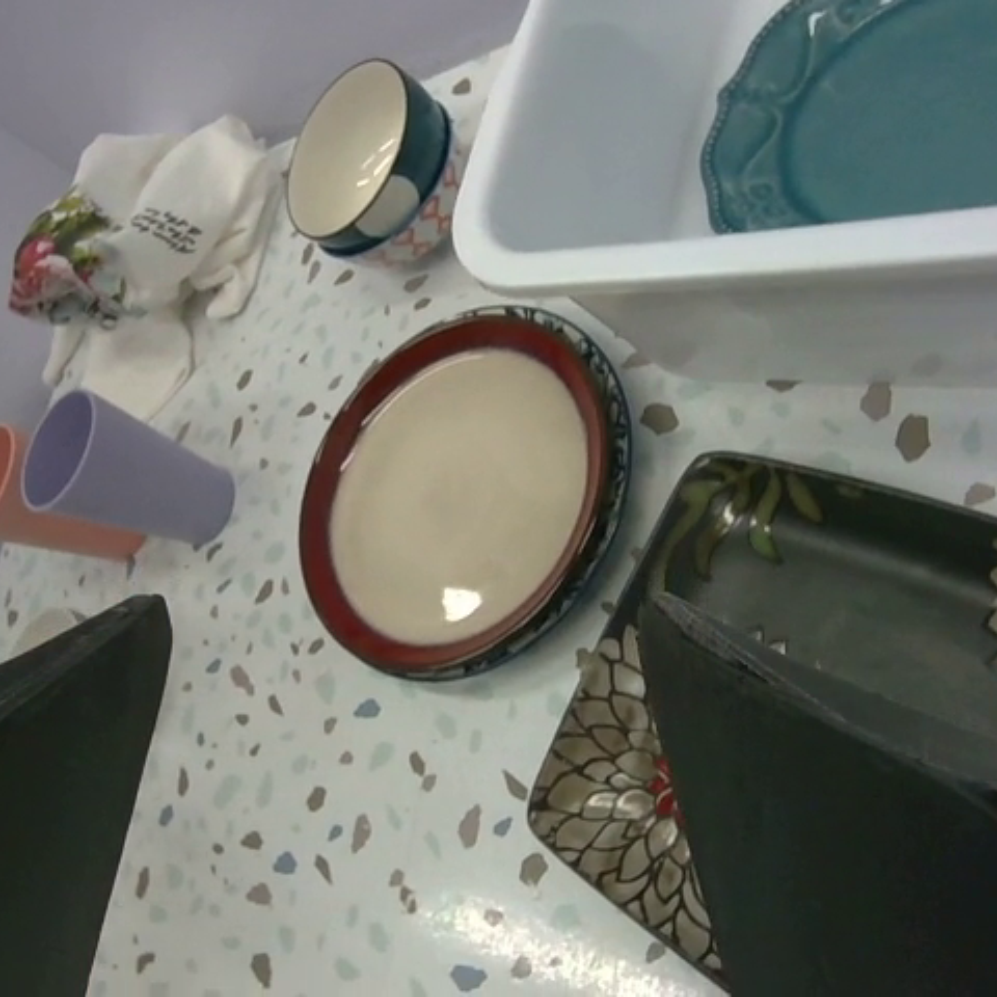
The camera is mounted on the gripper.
[INFO] the teal scalloped plate at 863,109 distance along gripper axis: 11.9 inches
[INFO] distance from fingertips to the purple cup: 16.4 inches
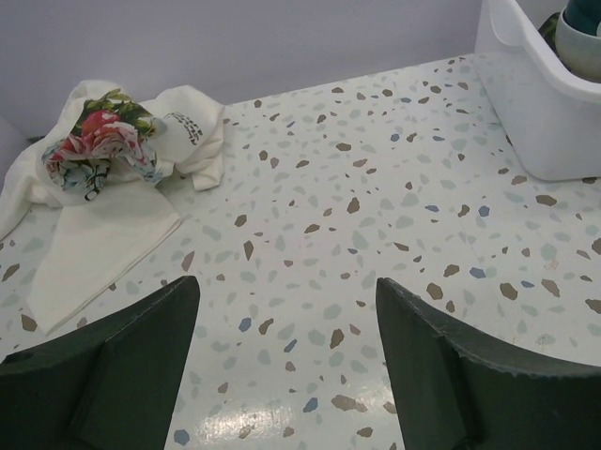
[INFO] the white plastic bin at 547,108 distance along gripper axis: 9.5 inches
[INFO] distance from fingertips to the cloth at 115,217: 15.6 inches
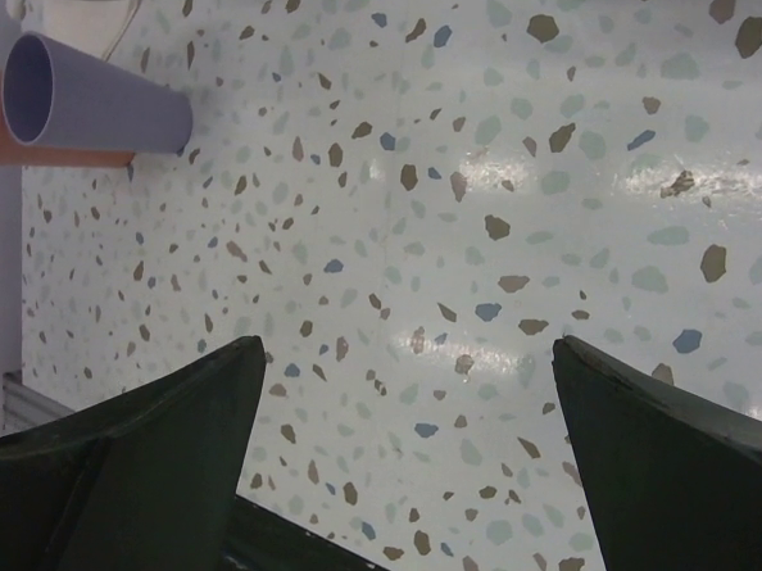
[INFO] the purple cup distance along gripper axis: 10.6 inches
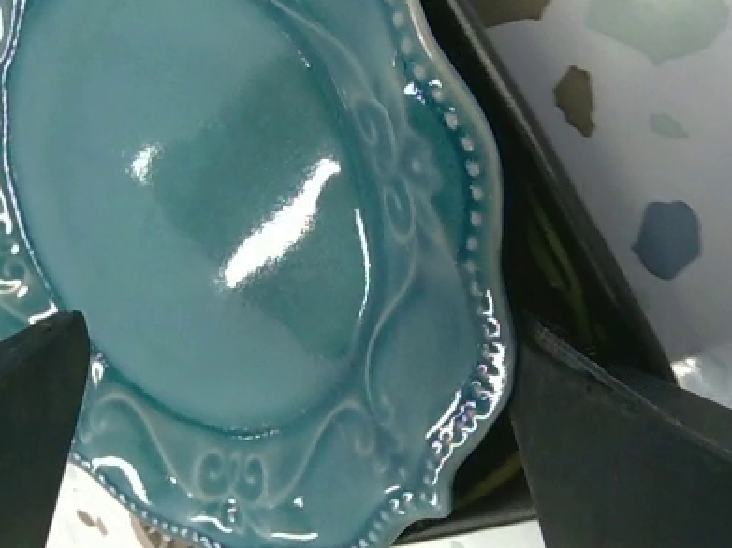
[INFO] the blue-patterned plate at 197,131 distance along gripper axis: 2.1 inches
